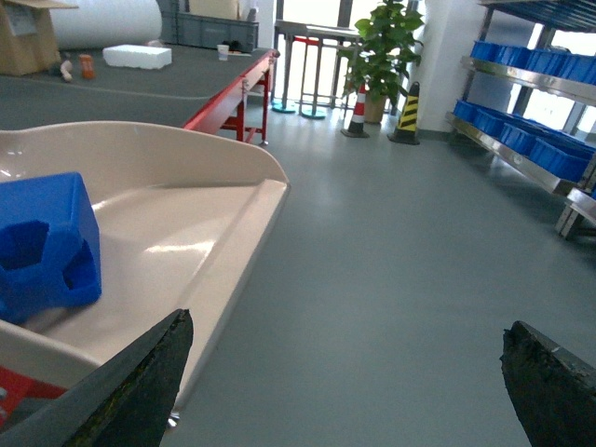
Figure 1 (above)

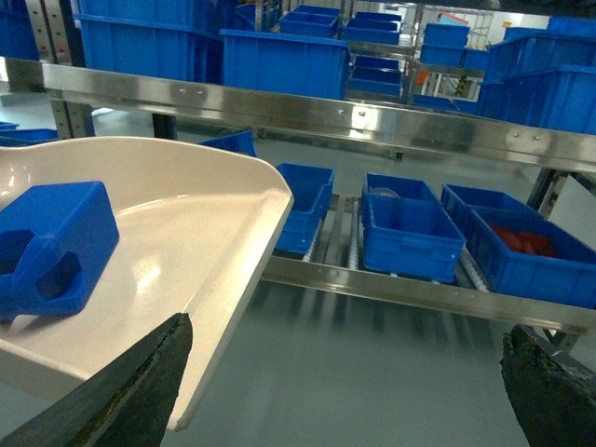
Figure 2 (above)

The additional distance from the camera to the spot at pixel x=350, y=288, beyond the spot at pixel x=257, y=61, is 261 mm.
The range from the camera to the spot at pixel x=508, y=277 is 1251 mm.
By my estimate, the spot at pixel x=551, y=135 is 991 mm from the camera.
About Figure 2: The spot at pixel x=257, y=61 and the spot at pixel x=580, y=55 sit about 1086 mm from each other.
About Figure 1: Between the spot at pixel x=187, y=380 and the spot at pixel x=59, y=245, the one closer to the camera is the spot at pixel x=187, y=380.
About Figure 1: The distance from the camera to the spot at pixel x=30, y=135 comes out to 266 mm.
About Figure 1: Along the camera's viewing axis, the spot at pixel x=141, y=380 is 75 mm out.
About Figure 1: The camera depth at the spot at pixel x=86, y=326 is 195 mm.
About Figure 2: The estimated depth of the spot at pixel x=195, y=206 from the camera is 314 mm.
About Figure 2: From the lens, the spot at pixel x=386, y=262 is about 1339 mm away.
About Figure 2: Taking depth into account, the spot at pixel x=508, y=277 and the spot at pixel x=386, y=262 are 402 mm apart.
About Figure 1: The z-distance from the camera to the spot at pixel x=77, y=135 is 286 mm.
